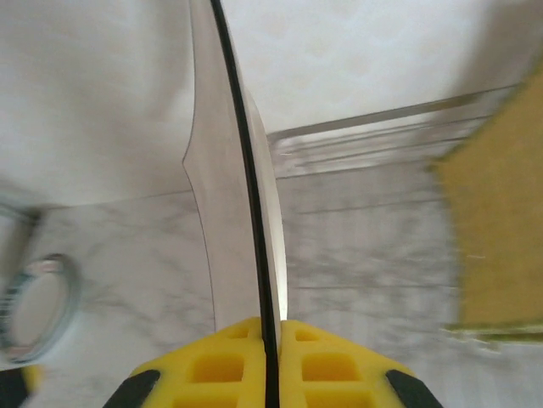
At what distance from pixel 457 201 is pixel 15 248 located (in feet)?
3.009

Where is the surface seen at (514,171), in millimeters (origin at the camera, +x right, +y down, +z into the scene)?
(227, -33, 308)

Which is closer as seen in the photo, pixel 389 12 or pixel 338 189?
pixel 389 12

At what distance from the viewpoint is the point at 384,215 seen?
461 mm

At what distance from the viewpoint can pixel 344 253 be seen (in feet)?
1.513

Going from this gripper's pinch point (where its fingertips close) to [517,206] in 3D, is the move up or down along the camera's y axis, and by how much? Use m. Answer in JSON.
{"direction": "up", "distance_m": 0.037}

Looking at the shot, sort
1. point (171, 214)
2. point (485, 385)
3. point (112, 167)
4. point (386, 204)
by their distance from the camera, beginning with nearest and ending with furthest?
1. point (485, 385)
2. point (386, 204)
3. point (112, 167)
4. point (171, 214)

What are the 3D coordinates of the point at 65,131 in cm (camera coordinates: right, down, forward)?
(-29.9, -11.0, 48.2)

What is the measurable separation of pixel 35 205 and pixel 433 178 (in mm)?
835

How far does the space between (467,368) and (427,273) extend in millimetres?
108

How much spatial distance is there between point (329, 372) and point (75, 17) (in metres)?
0.372

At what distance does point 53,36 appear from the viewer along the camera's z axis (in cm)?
32.9

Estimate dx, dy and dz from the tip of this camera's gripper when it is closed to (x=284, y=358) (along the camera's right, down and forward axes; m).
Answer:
(0.002, -0.005, -0.025)

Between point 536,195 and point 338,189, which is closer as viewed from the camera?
point 536,195

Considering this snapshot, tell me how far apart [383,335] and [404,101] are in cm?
27.6

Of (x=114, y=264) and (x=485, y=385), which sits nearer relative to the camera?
(x=485, y=385)

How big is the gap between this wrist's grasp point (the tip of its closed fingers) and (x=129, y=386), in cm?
4.3

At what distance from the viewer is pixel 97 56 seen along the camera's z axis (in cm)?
34.9

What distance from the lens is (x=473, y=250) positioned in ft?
1.149

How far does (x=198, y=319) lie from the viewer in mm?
507

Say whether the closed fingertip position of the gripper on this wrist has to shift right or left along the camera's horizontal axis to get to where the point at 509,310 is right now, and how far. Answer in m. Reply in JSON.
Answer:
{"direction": "right", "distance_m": 0.208}

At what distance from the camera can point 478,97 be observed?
0.364 meters

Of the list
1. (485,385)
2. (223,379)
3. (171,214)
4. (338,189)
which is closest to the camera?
(223,379)

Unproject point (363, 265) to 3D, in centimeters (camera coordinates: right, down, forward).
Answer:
(12.3, 7.8, 44.4)

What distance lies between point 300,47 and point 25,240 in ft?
2.684

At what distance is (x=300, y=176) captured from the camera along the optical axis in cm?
54.3

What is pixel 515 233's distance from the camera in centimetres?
30.0
